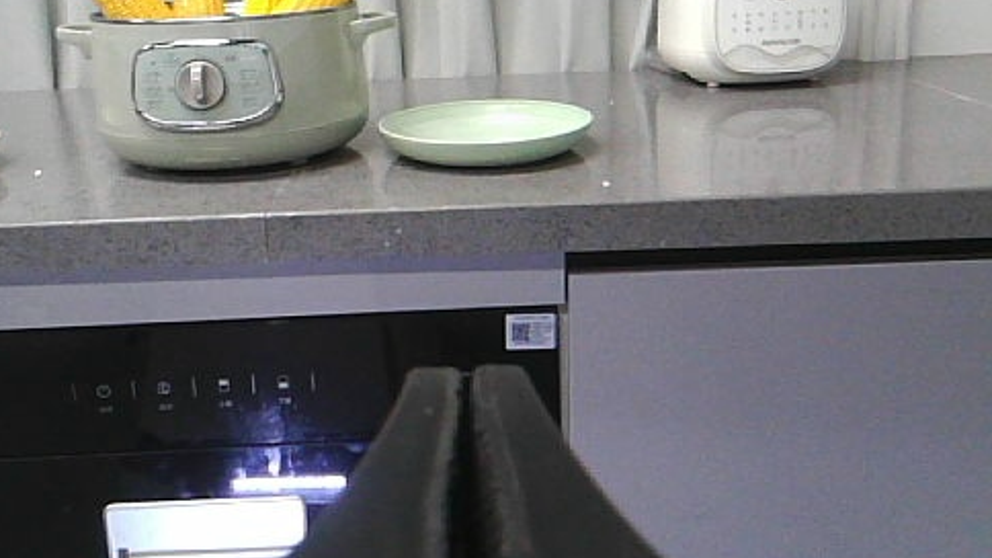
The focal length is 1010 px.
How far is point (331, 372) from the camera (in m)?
0.809
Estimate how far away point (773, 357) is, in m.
0.805
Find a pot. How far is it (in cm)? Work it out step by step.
Location: (234, 91)
Endpoints: (96, 95), (366, 82)
Size in pixels = sqrt((366 - 96)**2 + (95 - 82)**2) = 270 px
True size ~ 23.3 cm
Distance from the camera = focal length * true size / size in pixels = 1010 * 23.3 / 270 = 87.2 cm
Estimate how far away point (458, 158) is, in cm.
85.2
